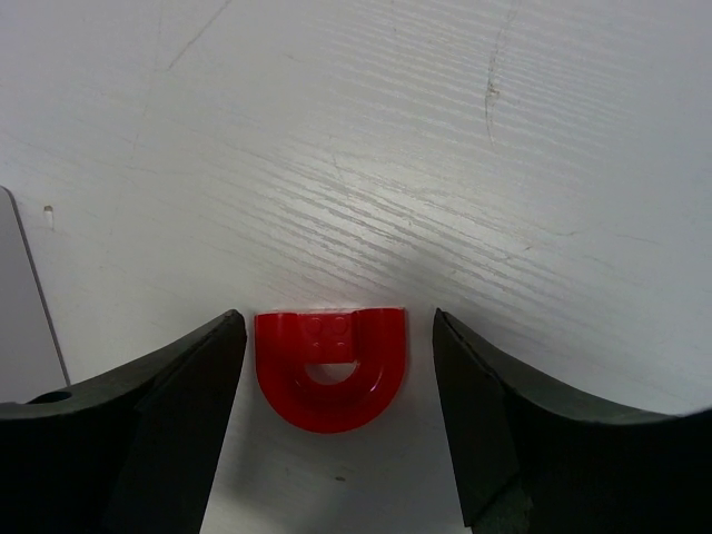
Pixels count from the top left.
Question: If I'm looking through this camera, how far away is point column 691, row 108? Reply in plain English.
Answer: Depth: 14.2 centimetres.

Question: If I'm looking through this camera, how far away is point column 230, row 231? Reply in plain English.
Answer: Depth: 16.0 centimetres.

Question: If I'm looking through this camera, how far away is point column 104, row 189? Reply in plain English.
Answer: Depth: 16.6 centimetres.

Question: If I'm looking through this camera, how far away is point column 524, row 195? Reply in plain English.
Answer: Depth: 14.7 centimetres.

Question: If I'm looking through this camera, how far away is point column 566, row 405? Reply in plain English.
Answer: Depth: 7.4 centimetres.

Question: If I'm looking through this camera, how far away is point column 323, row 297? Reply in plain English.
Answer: Depth: 15.5 centimetres.

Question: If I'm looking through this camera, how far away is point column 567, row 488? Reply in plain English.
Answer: Point column 567, row 488 sits about 6.1 centimetres away.

